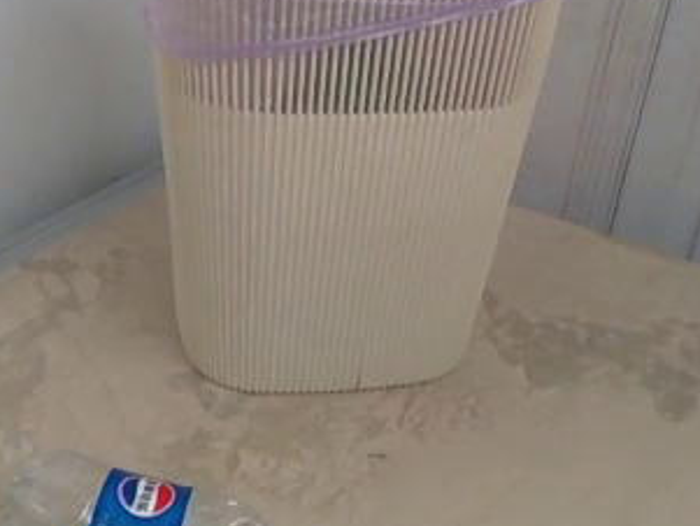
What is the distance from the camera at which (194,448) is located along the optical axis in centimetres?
53.6

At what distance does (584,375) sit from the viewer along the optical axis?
24.93 inches

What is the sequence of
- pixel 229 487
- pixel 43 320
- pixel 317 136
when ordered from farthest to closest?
pixel 43 320 → pixel 229 487 → pixel 317 136

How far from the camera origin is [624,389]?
62.5 centimetres

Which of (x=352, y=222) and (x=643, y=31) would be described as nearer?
(x=352, y=222)

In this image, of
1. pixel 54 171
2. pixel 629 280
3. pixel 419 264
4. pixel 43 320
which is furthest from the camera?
pixel 54 171

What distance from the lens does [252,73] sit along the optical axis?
45.1 centimetres

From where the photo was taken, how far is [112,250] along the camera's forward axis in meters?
0.71

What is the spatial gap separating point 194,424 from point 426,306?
16.1 cm

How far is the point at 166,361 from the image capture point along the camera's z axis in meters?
0.60

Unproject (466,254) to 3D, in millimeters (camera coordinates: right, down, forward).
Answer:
(69, -5, 559)

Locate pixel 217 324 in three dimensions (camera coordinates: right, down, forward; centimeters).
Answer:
(-8.2, 3.8, 55.3)

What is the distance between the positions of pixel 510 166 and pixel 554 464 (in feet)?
0.59

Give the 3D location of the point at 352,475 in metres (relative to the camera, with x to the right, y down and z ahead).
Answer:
(0.001, 0.122, 0.529)

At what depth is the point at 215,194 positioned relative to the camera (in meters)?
0.50

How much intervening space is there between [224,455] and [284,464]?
3.6cm

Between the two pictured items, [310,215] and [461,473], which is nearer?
[310,215]

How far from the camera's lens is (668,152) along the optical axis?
825 mm

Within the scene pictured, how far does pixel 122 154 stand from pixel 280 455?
1.515ft

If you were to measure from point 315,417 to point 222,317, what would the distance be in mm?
87

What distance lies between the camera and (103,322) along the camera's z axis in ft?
2.08

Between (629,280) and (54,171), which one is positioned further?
(54,171)

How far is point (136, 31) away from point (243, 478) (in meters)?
0.50
